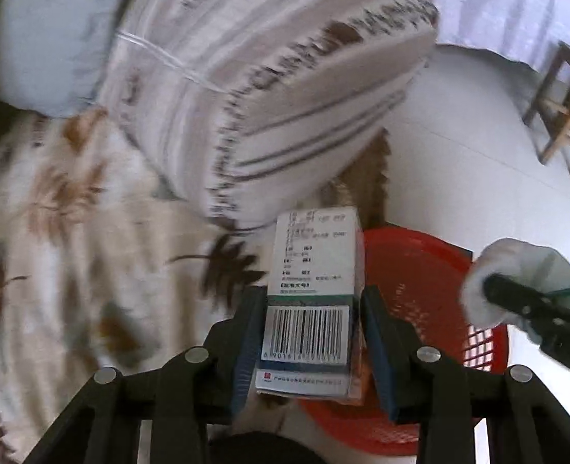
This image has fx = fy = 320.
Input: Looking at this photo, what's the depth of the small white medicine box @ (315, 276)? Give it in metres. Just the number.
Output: 0.117
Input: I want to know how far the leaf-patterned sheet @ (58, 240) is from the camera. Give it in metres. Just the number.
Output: 0.284
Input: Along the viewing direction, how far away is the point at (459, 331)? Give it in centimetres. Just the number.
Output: 28.2
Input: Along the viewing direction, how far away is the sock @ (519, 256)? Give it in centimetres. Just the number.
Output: 16.7
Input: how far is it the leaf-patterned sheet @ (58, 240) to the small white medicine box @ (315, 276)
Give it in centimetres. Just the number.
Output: 31.1
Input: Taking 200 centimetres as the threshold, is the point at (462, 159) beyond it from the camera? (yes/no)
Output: No.
